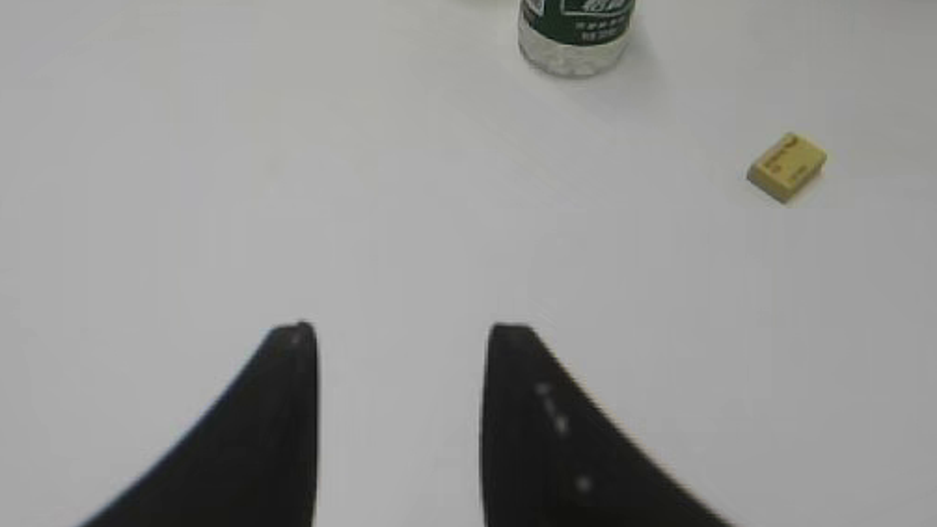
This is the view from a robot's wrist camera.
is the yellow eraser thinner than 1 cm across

No

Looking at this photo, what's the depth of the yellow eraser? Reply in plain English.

It's about 43.8 cm away.

